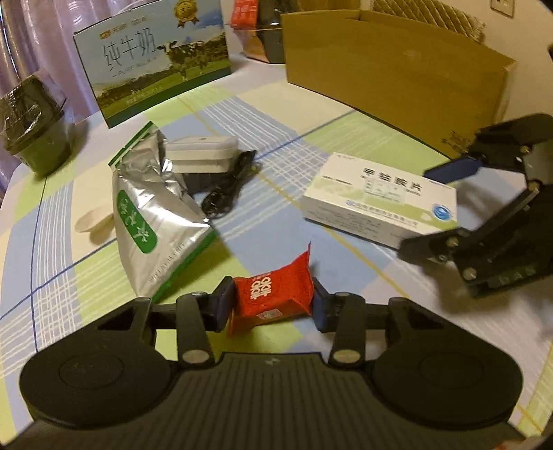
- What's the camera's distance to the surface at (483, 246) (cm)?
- ~10.3 centimetres
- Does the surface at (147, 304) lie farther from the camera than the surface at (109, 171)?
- no
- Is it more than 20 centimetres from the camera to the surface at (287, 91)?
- yes
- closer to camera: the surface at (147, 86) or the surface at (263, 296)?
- the surface at (263, 296)
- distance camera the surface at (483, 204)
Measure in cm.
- ~19.7 centimetres
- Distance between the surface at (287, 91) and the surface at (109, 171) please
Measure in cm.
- ~29.6 centimetres
